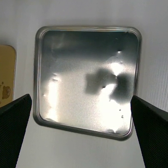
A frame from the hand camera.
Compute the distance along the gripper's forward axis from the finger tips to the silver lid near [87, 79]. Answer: 10.4 cm
